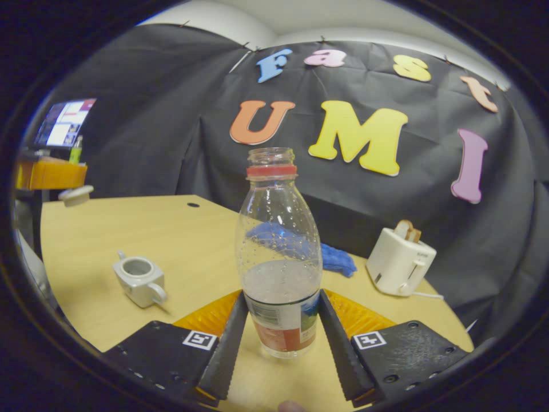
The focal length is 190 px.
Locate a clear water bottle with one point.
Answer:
[278,269]

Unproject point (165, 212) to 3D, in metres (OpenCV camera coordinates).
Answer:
(-0.402, 0.022, 0.589)

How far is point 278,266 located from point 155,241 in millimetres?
408

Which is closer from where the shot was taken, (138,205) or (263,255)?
(263,255)

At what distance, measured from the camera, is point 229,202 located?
2.788ft

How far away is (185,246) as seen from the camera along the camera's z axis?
401mm

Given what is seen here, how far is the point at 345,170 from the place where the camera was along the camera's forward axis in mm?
619

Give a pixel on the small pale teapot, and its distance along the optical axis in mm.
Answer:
(140, 280), 167 mm

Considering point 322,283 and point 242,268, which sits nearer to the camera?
point 242,268

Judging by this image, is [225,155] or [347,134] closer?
[347,134]

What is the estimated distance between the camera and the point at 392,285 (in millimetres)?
347

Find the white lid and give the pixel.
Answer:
[76, 195]

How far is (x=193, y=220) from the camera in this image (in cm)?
58.7

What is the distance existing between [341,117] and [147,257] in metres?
0.829

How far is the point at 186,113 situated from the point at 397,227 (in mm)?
1206

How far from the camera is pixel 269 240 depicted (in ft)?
0.330

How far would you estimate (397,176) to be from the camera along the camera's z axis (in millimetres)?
523

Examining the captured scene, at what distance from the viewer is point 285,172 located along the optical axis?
0.106m

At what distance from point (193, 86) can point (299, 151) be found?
83.7 cm

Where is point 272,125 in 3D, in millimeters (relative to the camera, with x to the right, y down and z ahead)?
(-14, -428, 780)
